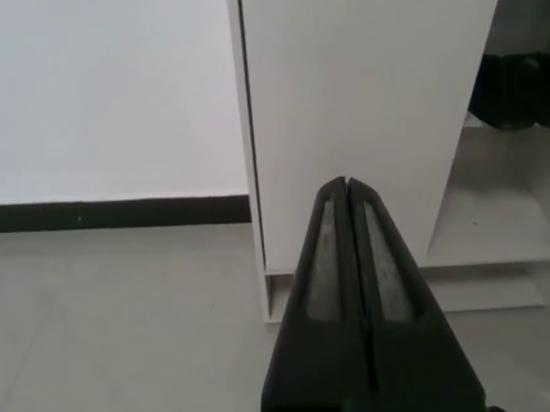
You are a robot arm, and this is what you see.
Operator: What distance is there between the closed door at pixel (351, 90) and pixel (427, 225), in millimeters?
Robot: approx 225 millimeters
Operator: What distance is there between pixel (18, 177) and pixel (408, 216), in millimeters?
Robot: approx 673 millimeters
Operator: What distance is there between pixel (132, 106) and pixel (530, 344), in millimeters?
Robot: approx 732 millimeters
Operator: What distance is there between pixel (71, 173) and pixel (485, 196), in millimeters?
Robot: approx 720 millimeters
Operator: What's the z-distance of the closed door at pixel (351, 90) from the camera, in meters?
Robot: Its depth is about 0.400 meters.
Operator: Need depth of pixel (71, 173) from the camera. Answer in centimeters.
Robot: Roughly 77.4 centimeters.
